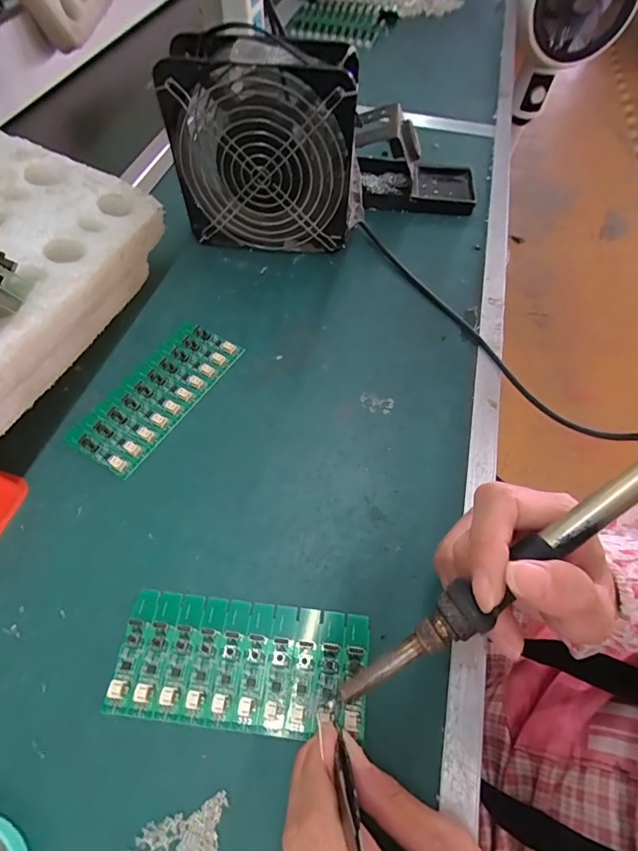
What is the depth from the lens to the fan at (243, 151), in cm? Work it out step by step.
Edge pixels: (248, 24), (248, 248)
True size across the line of sight ~ 19.8 cm
Size in the image = 248 - 24 = 224 px
Focal length ~ 430 px
Depth = focal length * true size / size in the image = 430 * 19.8 / 224 = 38.0 cm
